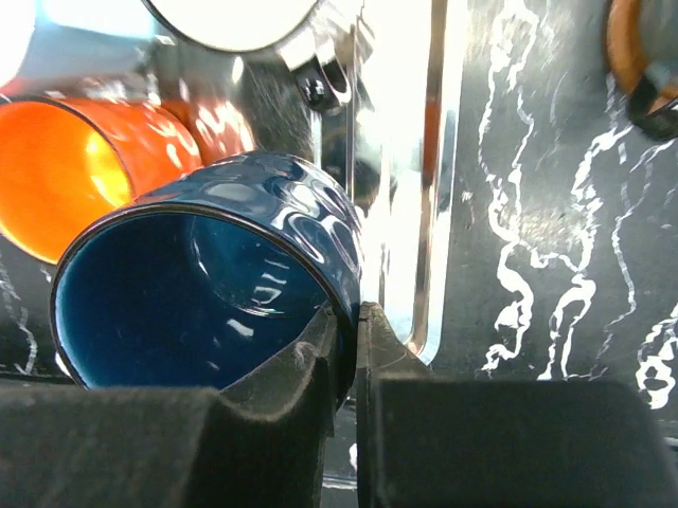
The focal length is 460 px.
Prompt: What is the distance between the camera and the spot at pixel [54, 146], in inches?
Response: 10.8 inches

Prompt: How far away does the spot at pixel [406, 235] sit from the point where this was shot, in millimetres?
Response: 304 millimetres

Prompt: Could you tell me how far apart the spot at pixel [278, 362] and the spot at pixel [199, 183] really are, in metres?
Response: 0.063 metres

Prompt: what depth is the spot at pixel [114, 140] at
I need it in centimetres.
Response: 22.9 centimetres

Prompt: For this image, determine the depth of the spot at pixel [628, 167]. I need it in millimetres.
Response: 265 millimetres

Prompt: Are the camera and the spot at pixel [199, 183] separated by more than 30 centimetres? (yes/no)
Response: No

